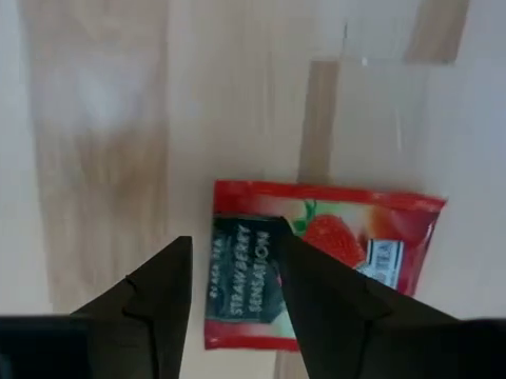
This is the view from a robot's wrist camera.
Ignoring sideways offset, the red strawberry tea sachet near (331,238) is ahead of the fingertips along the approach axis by 8 mm.
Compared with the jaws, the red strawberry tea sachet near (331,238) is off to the right.
